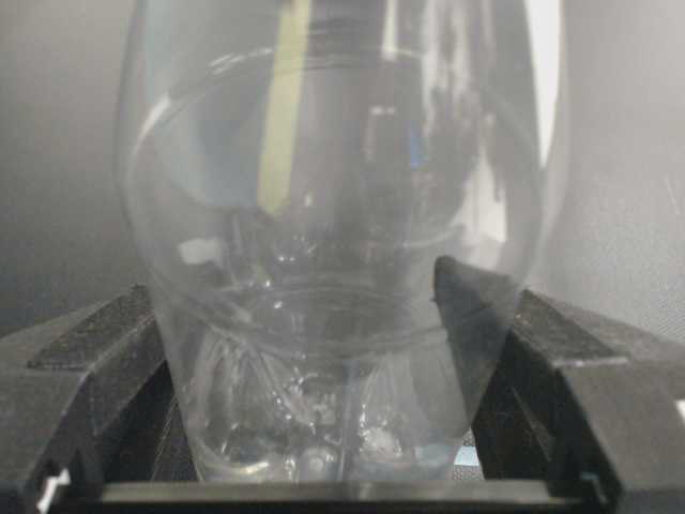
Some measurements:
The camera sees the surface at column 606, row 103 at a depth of 0.186 m.
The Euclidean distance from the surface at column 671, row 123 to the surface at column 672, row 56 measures 0.019 m.
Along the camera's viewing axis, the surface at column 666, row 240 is 0.184 m out.
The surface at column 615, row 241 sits 0.184 m from the camera.
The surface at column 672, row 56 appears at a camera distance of 0.185 m.
